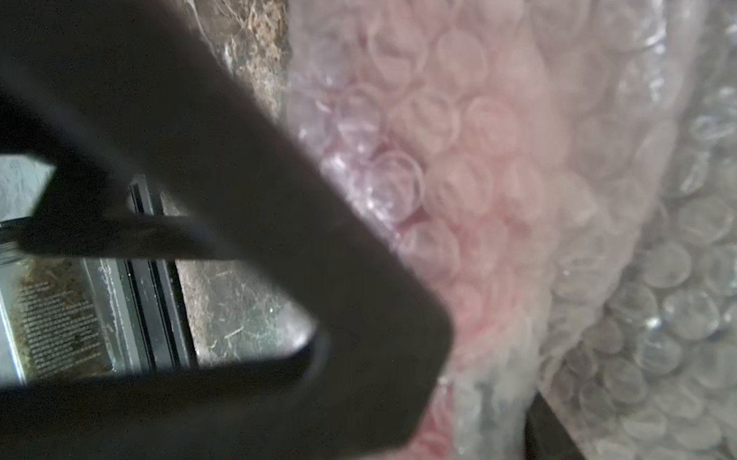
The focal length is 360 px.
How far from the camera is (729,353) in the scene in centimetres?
7.1

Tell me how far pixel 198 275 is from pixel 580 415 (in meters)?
0.180

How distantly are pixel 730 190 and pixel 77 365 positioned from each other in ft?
1.037

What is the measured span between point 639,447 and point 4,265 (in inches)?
12.47

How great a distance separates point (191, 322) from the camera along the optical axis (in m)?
0.213

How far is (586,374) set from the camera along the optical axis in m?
0.090

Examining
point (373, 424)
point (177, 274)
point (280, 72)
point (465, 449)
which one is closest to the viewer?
point (373, 424)

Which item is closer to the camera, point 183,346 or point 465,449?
point 465,449

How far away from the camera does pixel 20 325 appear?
0.771ft

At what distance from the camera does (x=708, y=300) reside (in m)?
0.071

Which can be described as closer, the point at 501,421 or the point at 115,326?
the point at 501,421

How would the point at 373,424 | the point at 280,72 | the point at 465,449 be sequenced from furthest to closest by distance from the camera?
1. the point at 280,72
2. the point at 465,449
3. the point at 373,424

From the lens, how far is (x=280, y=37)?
137 mm

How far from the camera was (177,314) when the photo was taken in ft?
0.716

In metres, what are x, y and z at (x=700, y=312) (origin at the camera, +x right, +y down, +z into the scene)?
(0.073, 0.017, 0.072)

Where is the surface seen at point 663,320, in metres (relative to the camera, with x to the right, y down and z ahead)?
(0.068, 0.020, 0.077)

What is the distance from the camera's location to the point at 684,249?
2.79 inches

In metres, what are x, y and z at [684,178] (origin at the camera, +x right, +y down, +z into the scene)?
(0.066, -0.010, 0.067)

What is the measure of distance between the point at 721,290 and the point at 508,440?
0.055m

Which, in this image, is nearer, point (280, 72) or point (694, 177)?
point (694, 177)

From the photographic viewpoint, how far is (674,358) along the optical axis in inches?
3.06

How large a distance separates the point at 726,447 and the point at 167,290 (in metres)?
0.240
